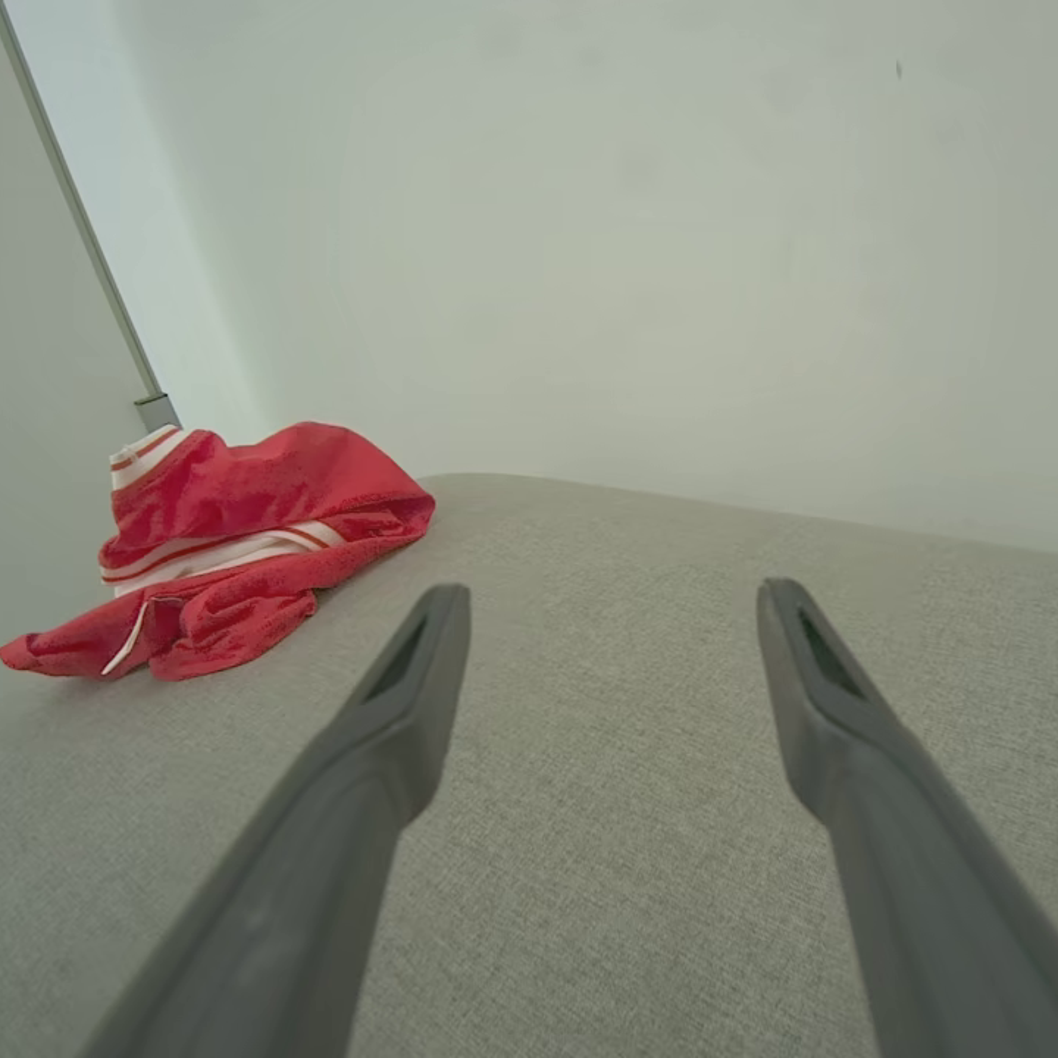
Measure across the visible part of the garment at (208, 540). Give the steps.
True size ~ 22.0 cm
Edge pixels: (32, 671), (355, 432)
Size in the image = sqrt((355 - 32)**2 + (671 - 432)**2) = 402 px
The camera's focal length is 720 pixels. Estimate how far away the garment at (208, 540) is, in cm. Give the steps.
Distance = focal length * true size / size in the image = 720 * 22.0 / 402 = 39.4 cm
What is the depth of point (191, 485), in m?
0.395
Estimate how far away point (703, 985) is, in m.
0.188
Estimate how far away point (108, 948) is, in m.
0.240
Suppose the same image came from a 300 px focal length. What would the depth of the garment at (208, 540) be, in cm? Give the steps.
Distance = focal length * true size / size in the image = 300 * 22.0 / 402 = 16.4 cm
